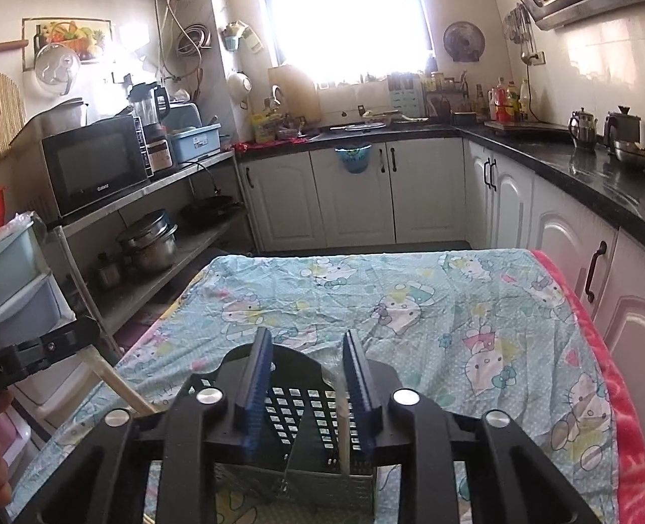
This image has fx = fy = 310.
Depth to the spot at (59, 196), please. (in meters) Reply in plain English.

The spot at (59, 196) sits 0.650 meters from the camera.

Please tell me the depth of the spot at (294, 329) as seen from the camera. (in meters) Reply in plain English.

The spot at (294, 329) is at a depth of 0.484 meters.

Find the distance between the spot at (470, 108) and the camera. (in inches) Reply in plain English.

The spot at (470, 108) has a depth from the camera of 65.0 inches.

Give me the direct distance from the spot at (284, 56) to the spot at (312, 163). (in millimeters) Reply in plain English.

distance from the spot at (284, 56) to the spot at (312, 163) is roughly 1037 millimeters

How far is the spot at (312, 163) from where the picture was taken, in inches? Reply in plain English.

The camera sees the spot at (312, 163) at a depth of 63.5 inches.

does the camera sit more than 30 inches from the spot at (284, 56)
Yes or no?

yes

